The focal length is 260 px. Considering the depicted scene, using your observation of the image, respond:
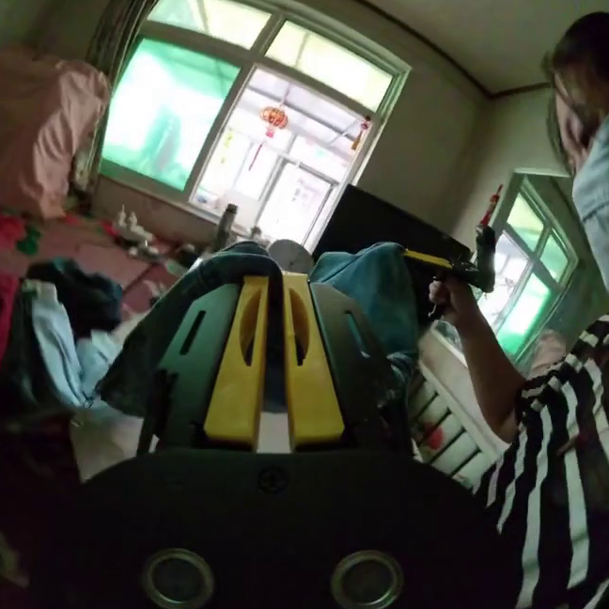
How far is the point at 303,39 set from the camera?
1.19 meters

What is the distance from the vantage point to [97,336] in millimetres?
515

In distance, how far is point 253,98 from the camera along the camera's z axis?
4.511 feet

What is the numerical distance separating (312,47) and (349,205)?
1151 millimetres

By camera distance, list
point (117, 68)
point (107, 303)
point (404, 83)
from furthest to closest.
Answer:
point (404, 83), point (117, 68), point (107, 303)

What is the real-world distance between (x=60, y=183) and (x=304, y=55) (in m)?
1.72

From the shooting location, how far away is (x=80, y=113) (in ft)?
2.77

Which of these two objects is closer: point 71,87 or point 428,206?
point 71,87

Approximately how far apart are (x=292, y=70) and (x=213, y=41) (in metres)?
0.57

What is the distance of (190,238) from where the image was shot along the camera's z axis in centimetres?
151.1

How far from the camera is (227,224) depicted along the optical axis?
4.602 ft

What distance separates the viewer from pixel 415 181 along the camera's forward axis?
1.61 m

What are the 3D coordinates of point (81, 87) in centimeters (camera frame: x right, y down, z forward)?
(-117.9, -114.1, 75.7)

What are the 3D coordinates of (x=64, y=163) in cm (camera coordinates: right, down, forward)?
(-130.7, -74.9, 91.4)

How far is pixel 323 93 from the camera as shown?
136.4 cm

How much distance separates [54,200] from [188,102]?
1029 millimetres

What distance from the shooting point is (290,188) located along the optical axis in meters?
1.70

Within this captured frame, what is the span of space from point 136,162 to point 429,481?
1981 mm

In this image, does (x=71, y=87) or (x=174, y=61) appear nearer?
(x=71, y=87)

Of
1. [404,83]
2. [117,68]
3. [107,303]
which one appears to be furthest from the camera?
[404,83]

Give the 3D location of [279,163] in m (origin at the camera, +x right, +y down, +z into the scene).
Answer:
(-0.155, -0.948, 1.616)

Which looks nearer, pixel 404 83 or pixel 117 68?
pixel 117 68

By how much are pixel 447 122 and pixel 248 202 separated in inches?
62.48
